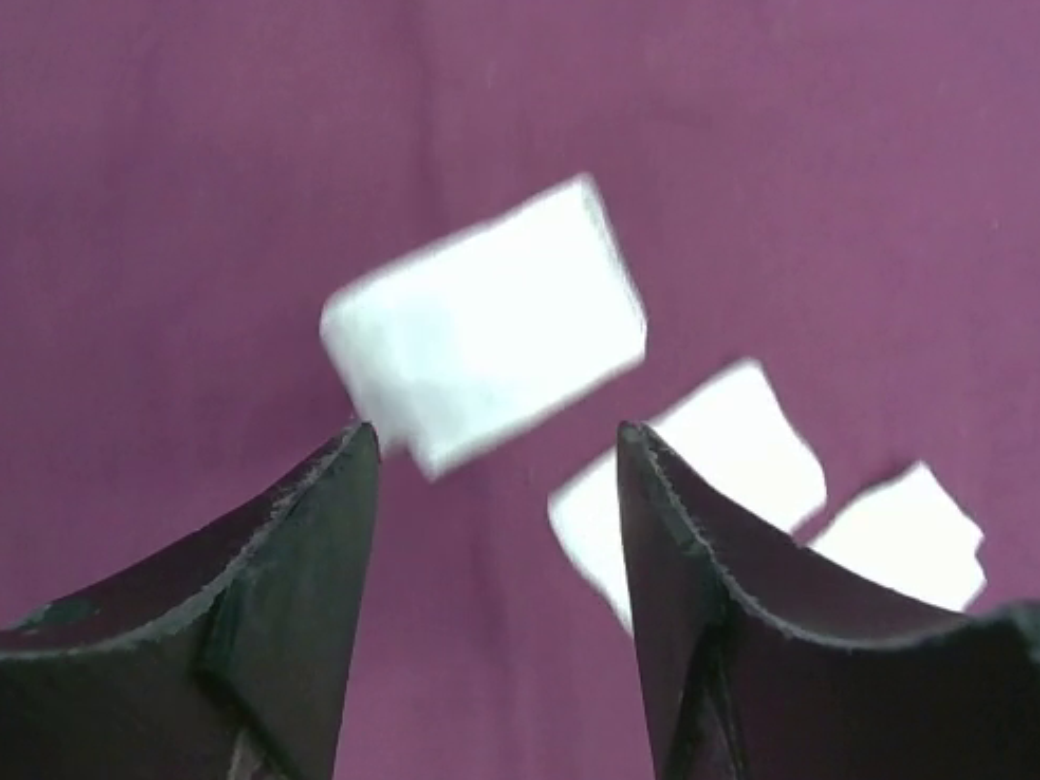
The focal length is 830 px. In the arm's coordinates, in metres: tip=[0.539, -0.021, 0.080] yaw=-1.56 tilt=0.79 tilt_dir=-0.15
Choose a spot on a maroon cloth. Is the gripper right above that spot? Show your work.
Maroon cloth: pixel (203, 49)
Where the gripper would land: (471, 383)
Offset right in the picture: about -0.060 m
Offset up in the picture: about 0.078 m
Picture right, in the arm's axes = (cos(yaw), sin(yaw)) = (cos(-1.56), sin(-1.56)) = (0.011, -1.000)
Picture up, in the arm's axes = (-sin(yaw), cos(yaw)) = (1.000, 0.011)
Move = offset right * picture right + offset up * picture up = -0.060 * (0.011, -1.000) + 0.078 * (1.000, 0.011) = (0.077, 0.061) m
New position = tip + move = (0.539, -0.021) + (0.077, 0.061) = (0.616, 0.040) m
Length of the move = sqrt(0.077^2 + 0.061^2) = 0.098 m
Lined up (within 0.02 m)? 0.098 >= 0.02, so no
